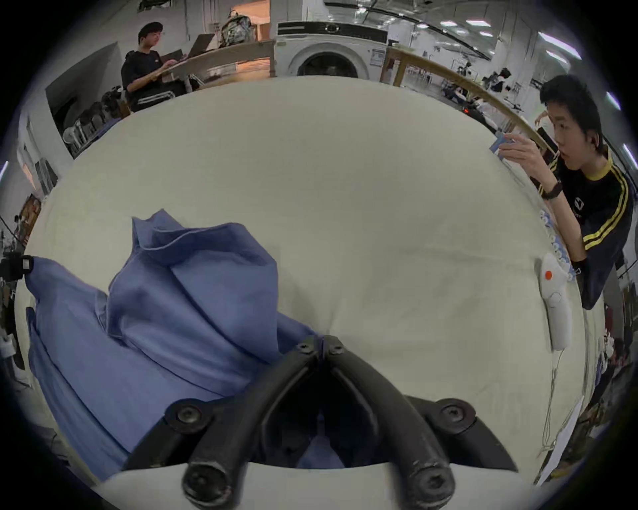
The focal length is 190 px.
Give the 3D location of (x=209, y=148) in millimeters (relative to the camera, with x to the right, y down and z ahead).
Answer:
(-152, -148, 206)

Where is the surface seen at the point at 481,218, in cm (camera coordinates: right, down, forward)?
(21.6, -4.9, 18.6)

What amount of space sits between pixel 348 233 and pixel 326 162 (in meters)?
0.095

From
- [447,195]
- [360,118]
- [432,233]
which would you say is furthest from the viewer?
[360,118]

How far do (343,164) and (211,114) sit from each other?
0.301 meters

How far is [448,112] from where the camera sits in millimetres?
384

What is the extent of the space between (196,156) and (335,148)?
0.188 metres

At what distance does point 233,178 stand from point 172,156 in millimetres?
138

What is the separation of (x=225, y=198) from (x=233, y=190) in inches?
0.51

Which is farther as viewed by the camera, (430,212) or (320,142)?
(320,142)

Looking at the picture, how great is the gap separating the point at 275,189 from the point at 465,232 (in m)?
0.220

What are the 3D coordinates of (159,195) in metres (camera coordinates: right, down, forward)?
(-0.201, -0.075, 0.174)

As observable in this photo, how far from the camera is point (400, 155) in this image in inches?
8.47

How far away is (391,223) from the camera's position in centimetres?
17.6

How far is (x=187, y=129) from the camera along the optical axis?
9.31 inches

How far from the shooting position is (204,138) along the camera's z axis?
0.217 metres

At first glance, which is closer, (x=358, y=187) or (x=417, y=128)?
(x=358, y=187)

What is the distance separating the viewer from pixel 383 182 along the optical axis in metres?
0.196

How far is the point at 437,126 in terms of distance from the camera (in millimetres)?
290

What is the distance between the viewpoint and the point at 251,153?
201mm

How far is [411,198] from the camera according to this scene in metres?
0.190

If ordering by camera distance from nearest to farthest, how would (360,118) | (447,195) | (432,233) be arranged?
1. (432,233)
2. (447,195)
3. (360,118)

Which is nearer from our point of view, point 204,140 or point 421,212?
point 421,212
